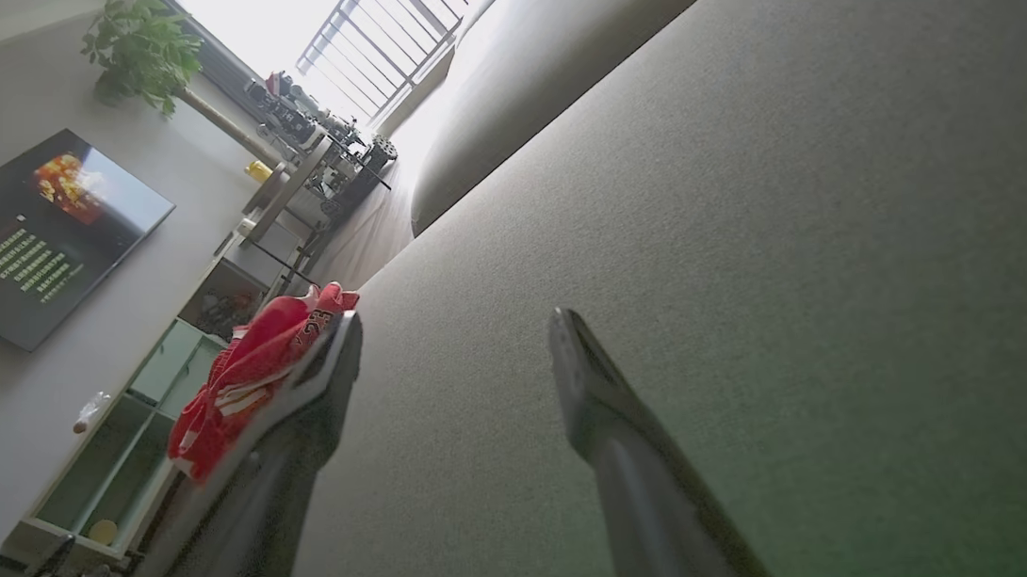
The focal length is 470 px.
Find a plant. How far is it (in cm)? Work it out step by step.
Pixel: (139, 49)
Edge pixels: (110, 105), (168, 7)
Apparent span = sqrt((168 - 110)^2 + (105 - 7)^2) = 114 px
True span ≈ 78.6 cm
Depth = focal length * true span / apparent span = 470 * 78.6 / 114 = 324.1 cm
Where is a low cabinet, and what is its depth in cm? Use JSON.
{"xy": [125, 443], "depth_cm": 191.8}
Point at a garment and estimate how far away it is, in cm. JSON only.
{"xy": [248, 374], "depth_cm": 51.2}
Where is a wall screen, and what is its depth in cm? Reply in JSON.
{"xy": [22, 233], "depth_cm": 214.7}
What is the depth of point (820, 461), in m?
0.14
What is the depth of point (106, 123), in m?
2.86
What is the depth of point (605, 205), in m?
0.28
